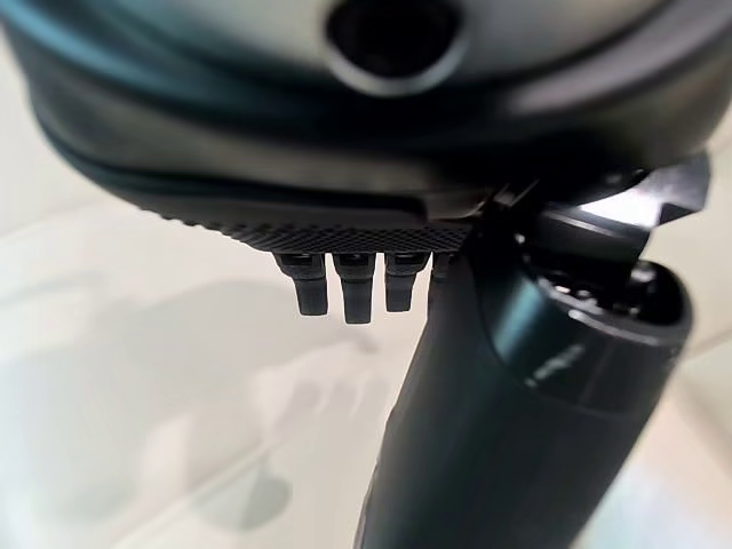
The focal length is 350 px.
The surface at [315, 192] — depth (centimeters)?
About 6.7 cm
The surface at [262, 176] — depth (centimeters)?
About 6.3 cm
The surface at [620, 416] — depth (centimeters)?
About 6.8 cm
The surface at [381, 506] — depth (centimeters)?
About 9.9 cm
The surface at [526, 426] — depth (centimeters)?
About 7.1 cm
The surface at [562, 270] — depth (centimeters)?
About 6.7 cm
